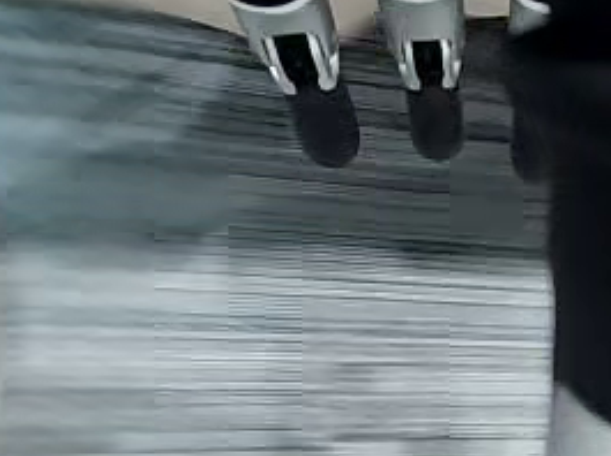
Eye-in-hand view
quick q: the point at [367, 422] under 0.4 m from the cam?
nope
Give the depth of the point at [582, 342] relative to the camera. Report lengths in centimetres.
I'd say 7.1 cm.
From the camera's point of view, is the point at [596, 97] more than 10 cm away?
nope
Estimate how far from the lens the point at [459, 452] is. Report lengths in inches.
Depth: 22.7 in.
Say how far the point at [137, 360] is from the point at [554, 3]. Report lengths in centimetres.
The distance is about 54.5 cm.
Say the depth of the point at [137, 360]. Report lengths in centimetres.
It's 57.3 cm away.
